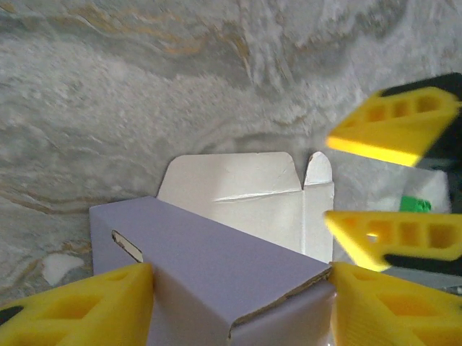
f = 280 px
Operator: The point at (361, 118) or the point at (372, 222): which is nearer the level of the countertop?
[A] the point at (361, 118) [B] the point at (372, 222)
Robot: A
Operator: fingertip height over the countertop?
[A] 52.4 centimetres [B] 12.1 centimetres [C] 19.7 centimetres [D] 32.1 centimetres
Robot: B
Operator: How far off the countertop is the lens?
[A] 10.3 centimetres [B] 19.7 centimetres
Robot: B
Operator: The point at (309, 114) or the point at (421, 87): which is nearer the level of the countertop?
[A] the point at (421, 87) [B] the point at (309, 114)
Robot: B
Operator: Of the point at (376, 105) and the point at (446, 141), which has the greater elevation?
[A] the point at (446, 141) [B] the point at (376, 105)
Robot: A
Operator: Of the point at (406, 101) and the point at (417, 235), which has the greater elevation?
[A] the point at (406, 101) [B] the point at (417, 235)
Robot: B
